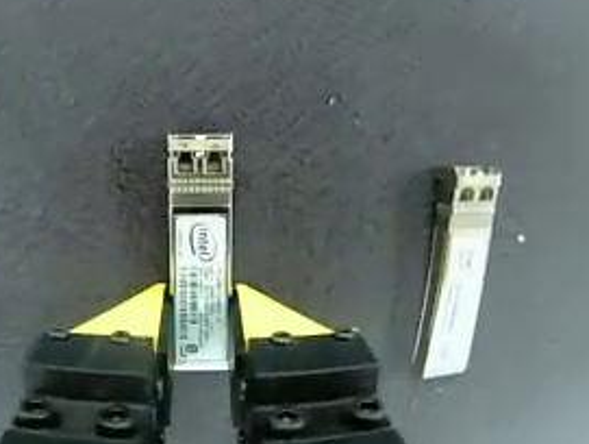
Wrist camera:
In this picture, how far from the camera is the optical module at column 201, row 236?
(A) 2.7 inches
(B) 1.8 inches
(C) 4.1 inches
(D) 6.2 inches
C
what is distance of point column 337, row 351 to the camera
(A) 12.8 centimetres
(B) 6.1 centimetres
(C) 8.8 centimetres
C
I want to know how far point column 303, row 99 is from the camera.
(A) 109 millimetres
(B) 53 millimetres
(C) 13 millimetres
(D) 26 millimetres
A
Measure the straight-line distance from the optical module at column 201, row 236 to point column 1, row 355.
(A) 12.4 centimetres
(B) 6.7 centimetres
B
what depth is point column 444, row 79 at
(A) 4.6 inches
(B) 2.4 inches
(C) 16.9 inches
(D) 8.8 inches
A
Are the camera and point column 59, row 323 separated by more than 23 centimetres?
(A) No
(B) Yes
A
